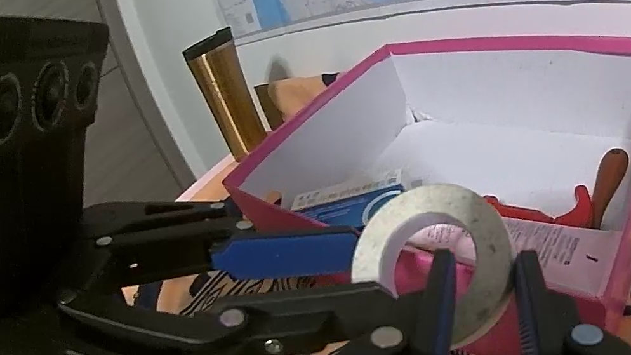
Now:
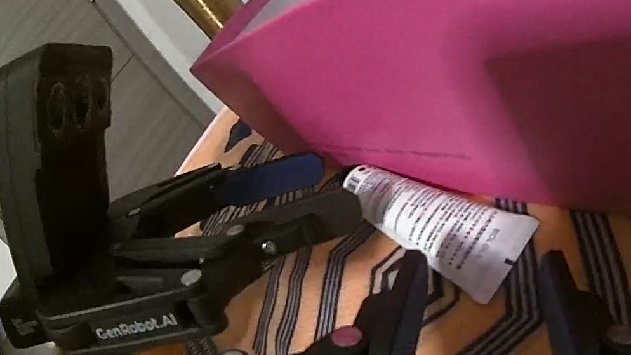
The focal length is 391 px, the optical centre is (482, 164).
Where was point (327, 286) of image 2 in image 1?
out of view
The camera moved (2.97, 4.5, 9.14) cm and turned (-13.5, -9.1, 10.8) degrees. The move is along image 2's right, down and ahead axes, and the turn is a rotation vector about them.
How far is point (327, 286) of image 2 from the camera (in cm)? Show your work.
Match in image 1: out of view, so can't triangulate
Depth by eye ~ 17.3 cm
